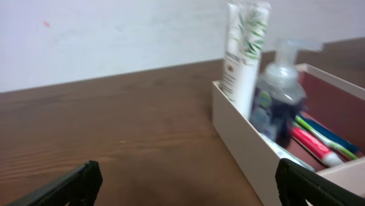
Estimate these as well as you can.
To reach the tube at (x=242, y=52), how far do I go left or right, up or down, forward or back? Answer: Right 76 millimeters, then up 26 millimeters, then forward 172 millimeters.
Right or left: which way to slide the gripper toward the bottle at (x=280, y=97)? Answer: Right.
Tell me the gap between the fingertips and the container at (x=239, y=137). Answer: Around 174 millimeters.
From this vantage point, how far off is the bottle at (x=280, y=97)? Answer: Around 252 millimeters.
